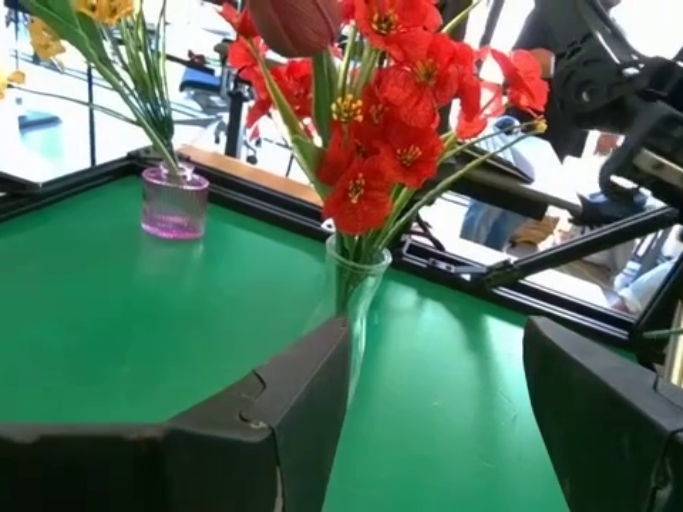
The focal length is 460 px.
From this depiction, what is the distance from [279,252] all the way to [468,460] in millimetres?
319

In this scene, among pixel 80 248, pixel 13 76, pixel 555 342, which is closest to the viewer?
pixel 555 342

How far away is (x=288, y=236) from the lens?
60.7 centimetres

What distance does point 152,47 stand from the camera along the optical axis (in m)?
0.451

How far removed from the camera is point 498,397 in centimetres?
43.1

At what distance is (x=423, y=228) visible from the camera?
0.633 m

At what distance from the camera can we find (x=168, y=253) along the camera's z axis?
514 millimetres

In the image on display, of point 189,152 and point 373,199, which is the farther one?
point 189,152

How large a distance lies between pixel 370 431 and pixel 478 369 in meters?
0.154

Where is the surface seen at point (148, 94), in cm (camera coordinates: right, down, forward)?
(-18.6, -15.8, 47.0)

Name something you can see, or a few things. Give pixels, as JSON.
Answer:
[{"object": "dark red bud", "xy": [295, 22]}]

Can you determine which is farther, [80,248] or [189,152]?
[189,152]

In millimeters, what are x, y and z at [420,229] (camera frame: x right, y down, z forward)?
(111, -37, 636)

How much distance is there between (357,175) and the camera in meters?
0.212

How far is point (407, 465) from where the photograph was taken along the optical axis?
1.127 ft

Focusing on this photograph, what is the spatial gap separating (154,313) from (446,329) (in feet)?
0.971

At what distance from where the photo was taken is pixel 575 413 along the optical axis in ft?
0.225

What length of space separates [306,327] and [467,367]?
168 millimetres
